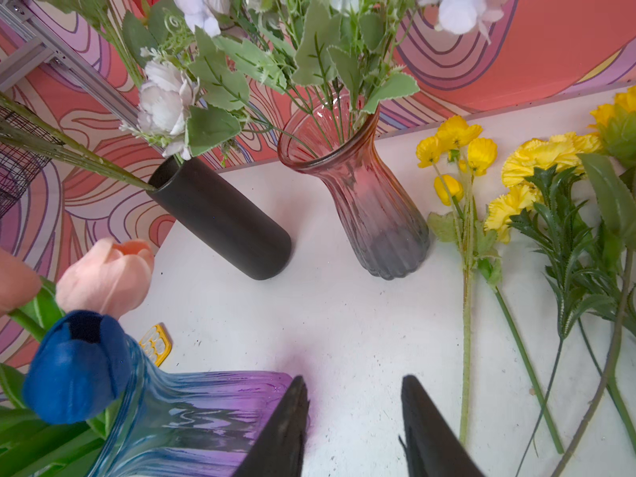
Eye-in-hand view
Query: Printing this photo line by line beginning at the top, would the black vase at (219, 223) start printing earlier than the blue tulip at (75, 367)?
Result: Yes
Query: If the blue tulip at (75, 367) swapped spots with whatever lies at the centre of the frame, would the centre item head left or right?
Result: Left
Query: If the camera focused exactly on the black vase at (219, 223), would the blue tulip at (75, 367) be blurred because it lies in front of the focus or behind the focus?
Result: In front of the focus
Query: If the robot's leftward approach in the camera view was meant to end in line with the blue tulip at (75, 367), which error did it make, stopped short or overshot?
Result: Stopped short
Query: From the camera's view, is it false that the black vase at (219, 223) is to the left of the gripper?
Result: No
